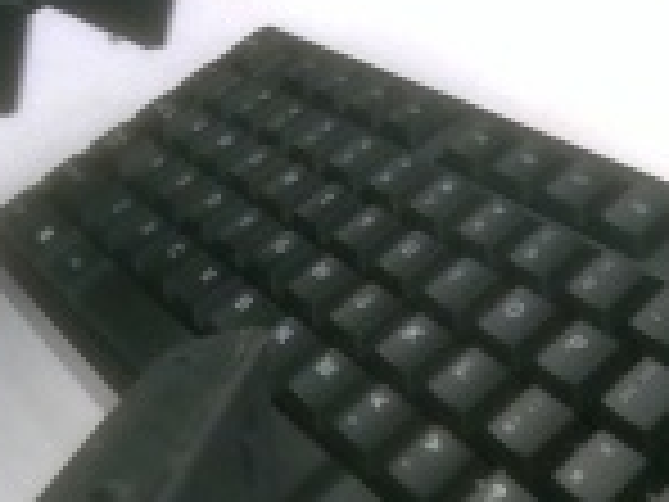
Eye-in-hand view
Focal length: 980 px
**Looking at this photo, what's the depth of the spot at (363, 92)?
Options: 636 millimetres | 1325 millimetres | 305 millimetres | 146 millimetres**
305 millimetres

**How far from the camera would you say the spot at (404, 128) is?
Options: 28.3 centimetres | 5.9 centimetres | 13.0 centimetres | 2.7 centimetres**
28.3 centimetres

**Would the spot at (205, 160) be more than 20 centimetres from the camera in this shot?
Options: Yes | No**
Yes

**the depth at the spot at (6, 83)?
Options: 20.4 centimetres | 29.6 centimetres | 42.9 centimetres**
20.4 centimetres

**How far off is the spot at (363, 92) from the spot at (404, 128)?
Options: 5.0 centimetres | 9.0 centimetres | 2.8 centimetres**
2.8 centimetres

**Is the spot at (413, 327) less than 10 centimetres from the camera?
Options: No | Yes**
No

